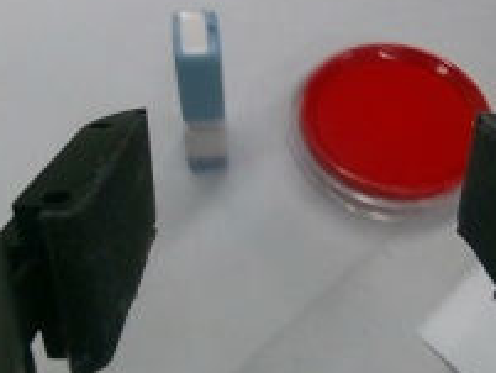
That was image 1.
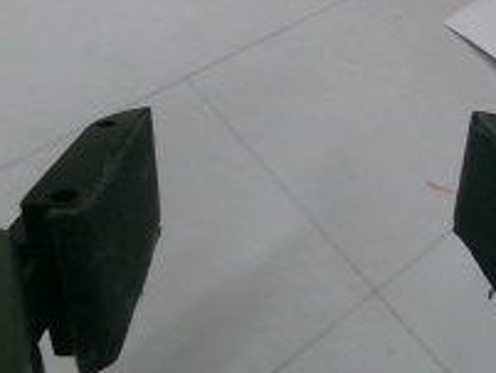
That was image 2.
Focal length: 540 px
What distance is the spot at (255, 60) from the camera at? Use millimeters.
182
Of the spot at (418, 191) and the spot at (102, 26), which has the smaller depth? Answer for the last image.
spot at (418, 191)
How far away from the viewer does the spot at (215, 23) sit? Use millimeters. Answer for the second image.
190
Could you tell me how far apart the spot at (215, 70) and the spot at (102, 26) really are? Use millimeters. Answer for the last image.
43
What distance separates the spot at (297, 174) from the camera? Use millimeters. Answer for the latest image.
159
